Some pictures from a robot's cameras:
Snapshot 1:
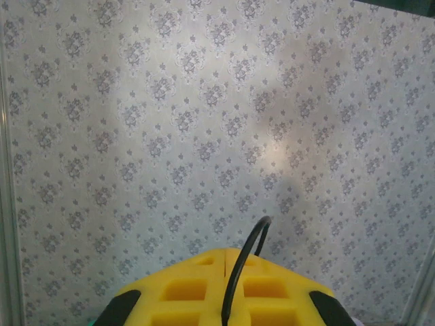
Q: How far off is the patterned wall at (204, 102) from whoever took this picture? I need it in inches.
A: Somewhere near 23.7 in.
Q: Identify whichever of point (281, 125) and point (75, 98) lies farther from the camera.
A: point (281, 125)
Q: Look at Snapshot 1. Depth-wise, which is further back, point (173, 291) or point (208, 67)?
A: It's point (208, 67).
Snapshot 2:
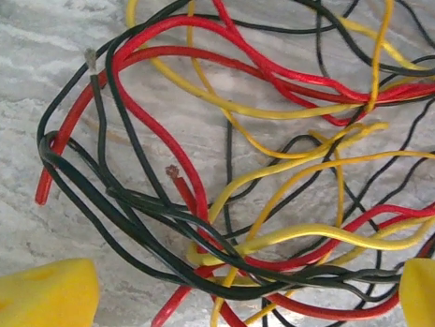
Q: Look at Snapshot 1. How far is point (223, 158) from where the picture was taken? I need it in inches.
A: That's 25.5 in.
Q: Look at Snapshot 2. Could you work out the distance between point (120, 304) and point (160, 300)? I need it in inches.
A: They're about 0.5 in apart.
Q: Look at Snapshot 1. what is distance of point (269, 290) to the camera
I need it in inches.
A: 2.9 in from the camera.
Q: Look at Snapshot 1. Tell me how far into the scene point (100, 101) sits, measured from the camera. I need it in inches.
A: I'd say 22.1 in.
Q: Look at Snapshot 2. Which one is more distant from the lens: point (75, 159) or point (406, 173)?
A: The farther one is point (406, 173).
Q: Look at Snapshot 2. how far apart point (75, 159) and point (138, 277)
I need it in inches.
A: Somewhere around 1.8 in.
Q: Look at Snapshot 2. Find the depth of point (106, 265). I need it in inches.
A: It's about 5.0 in away.
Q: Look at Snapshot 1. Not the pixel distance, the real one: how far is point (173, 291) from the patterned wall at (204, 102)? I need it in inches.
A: That's roughly 21.9 in.
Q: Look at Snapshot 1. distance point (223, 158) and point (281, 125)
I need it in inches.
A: Best guess: 6.3 in.
